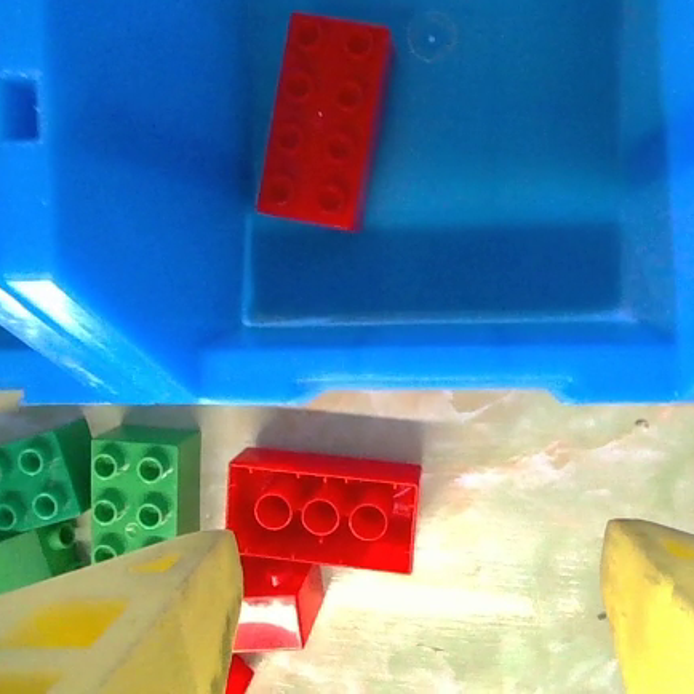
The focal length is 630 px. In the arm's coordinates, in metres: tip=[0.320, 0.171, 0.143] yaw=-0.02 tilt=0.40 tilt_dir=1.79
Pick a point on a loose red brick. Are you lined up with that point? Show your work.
Loose red brick: pixel (322, 510)
Spot straight below the gripper: (455, 398)
Offset right in the picture ≈ -0.044 m
Offset up in the picture ≈ -0.035 m
Picture right, in the arm's axes = (cos(yaw), sin(yaw)) = (cos(-0.02), sin(-0.02)) = (1.000, -0.020)
Picture up, in the arm's axes = (-sin(yaw), cos(yaw)) = (0.020, 1.000)
Move = offset right × picture right + offset up × picture up = -0.044 × (1.000, -0.020) + (-0.035) × (0.020, 1.000) = (-0.045, -0.034) m
Goal = tip + move = (0.320, 0.171) + (-0.045, -0.034) = (0.275, 0.137) m
Distance to move = √((-0.045)² + (-0.034)²) = 0.056 m
Lined up (within 0.02 m)? 0.056 ≥ 0.02, so no
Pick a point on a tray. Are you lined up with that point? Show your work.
Tray: pixel (421, 358)
Spot straight below the gripper: (455, 398)
Offset right in the picture ≈ -0.006 m
Offset up in the picture ≈ 0.021 m
Picture right, in the arm's axes = (cos(yaw), sin(yaw)) = (cos(-0.02), sin(-0.02)) = (1.000, -0.020)
Picture up, in the arm's axes = (-sin(yaw), cos(yaw)) = (0.020, 1.000)
Move = offset right × picture right + offset up × picture up = -0.006 × (1.000, -0.020) + 0.021 × (0.020, 1.000) = (-0.006, 0.021) m
Goal = tip + move = (0.320, 0.171) + (-0.006, 0.021) = (0.314, 0.192) m
Distance to move = √((-0.006)² + 0.021²) = 0.022 m
Lined up (within 0.02 m)? 0.022 ≥ 0.02, so no
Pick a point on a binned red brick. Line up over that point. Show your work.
Binned red brick: pixel (325, 119)
Spot straight below the gripper: (455, 398)
Offset right in the picture ≈ -0.037 m
Offset up in the picture ≈ 0.093 m
Picture right, in the arm's axes = (cos(yaw), sin(yaw)) = (cos(-0.02), sin(-0.02)) = (1.000, -0.020)
Picture up, in the arm's axes = (-sin(yaw), cos(yaw)) = (0.020, 1.000)
Move = offset right × picture right + offset up × picture up = -0.037 × (1.000, -0.020) + 0.093 × (0.020, 1.000) = (-0.035, 0.094) m
Goal = tip + move = (0.320, 0.171) + (-0.035, 0.094) = (0.285, 0.265) m
Distance to move = √((-0.035)² + 0.094²) = 0.100 m
Already lined up (within 0.02 m)? 0.100 ≥ 0.02, so no
